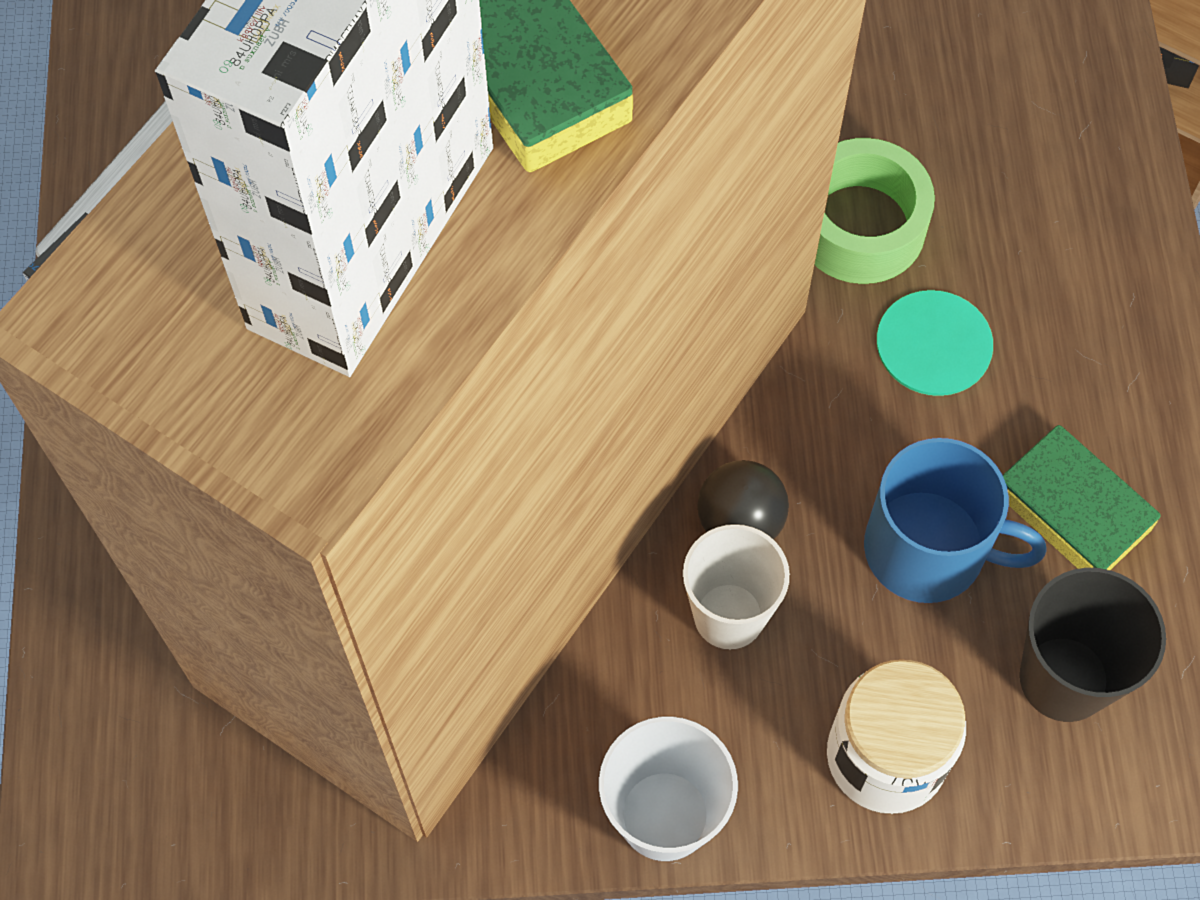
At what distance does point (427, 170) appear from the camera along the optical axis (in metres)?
0.891

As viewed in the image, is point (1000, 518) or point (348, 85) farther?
point (1000, 518)

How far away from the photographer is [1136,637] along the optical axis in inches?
53.57

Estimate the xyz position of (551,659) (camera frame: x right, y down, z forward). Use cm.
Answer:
(-3.5, 15.1, 141.5)

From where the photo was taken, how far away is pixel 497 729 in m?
1.383

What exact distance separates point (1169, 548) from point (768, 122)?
0.527 m

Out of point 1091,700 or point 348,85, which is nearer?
point 348,85

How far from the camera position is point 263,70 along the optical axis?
734mm

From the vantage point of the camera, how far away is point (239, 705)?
1354mm

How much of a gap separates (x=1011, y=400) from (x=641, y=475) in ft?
1.098

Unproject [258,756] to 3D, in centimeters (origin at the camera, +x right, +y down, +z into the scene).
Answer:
(-24.2, 21.8, 139.6)

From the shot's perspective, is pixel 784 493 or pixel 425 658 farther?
pixel 784 493

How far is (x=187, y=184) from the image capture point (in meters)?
0.958

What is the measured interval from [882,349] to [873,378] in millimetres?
25

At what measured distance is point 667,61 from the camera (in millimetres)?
987

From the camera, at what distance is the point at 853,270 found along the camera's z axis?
1.535 metres

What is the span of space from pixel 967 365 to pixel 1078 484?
13.2 centimetres
